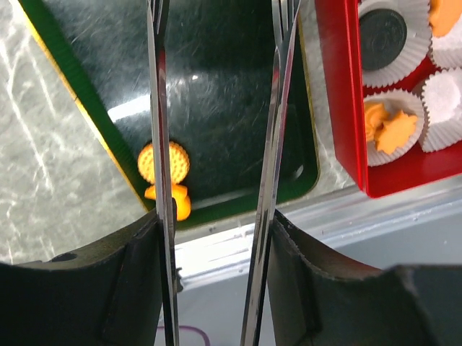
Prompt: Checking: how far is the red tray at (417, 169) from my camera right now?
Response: approximately 27 cm

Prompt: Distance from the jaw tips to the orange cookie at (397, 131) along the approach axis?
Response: approximately 12 cm

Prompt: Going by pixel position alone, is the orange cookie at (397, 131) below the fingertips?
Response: no

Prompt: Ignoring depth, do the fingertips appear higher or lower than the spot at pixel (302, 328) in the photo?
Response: higher

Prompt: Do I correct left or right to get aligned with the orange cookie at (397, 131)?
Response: right

